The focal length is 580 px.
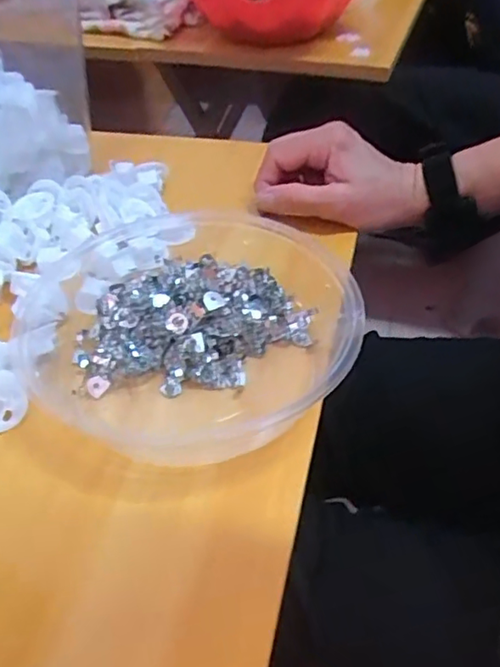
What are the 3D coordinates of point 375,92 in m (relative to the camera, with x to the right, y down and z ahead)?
(0.164, -0.315, 0.809)

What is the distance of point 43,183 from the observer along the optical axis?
1.508ft

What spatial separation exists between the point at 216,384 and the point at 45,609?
150 mm

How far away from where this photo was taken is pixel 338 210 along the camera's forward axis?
0.428 m

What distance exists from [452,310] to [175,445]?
89.7cm

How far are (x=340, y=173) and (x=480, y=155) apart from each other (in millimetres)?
97

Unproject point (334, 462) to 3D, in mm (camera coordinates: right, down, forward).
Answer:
(61, 94, 415)

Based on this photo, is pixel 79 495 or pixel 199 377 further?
pixel 199 377

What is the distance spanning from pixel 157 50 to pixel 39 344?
511mm

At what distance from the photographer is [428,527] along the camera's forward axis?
36.4cm

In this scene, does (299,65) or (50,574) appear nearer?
(50,574)

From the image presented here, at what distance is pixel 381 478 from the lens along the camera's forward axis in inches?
15.68

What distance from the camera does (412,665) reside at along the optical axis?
12.78 inches

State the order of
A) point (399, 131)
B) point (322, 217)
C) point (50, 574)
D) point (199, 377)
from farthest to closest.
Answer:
point (399, 131)
point (322, 217)
point (199, 377)
point (50, 574)

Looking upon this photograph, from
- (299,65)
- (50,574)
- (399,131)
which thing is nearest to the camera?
(50,574)

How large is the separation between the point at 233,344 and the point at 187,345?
0.097 feet

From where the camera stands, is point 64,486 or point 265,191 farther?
point 265,191

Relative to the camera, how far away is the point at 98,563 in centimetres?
25.8

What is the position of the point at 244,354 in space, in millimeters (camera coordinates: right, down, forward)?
(-4, 13, 349)

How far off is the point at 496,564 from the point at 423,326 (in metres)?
0.799

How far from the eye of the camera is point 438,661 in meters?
0.322

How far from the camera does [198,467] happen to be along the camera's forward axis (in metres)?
0.292

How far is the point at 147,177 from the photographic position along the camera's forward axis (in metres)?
0.487
